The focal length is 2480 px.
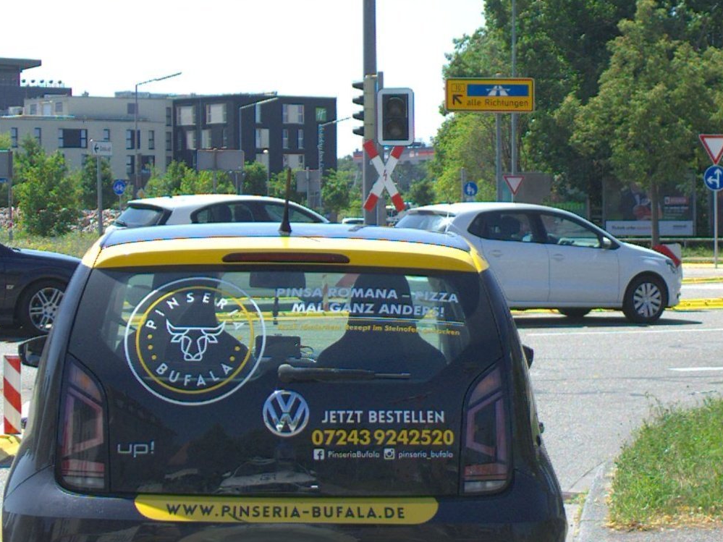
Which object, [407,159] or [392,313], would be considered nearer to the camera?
[392,313]

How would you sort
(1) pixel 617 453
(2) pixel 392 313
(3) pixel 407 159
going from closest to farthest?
(2) pixel 392 313 < (1) pixel 617 453 < (3) pixel 407 159

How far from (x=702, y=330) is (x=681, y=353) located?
3654 millimetres

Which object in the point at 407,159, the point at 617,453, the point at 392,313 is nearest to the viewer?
the point at 392,313

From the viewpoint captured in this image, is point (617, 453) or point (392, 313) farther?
point (617, 453)

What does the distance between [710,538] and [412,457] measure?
5.53 metres

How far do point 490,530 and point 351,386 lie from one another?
29.0 inches

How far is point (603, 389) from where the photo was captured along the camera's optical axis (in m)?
20.9

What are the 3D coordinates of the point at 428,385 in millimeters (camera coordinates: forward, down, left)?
(6616, 302, -179)

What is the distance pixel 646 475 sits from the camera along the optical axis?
13116 millimetres

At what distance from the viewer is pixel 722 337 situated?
27358 mm

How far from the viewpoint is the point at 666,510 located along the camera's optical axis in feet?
41.0

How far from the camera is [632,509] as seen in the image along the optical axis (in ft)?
40.9

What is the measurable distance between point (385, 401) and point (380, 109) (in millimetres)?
36962

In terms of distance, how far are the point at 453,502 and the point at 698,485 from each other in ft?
22.5

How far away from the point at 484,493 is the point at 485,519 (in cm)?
11

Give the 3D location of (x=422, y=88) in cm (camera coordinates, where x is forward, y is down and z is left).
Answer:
(4313, -315, -106)

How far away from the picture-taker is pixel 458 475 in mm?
6575

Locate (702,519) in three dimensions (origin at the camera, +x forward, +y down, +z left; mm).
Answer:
(12375, 1222, -1690)

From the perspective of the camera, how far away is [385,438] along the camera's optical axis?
21.6 feet

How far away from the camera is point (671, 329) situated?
1132 inches

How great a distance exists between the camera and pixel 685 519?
12376 mm
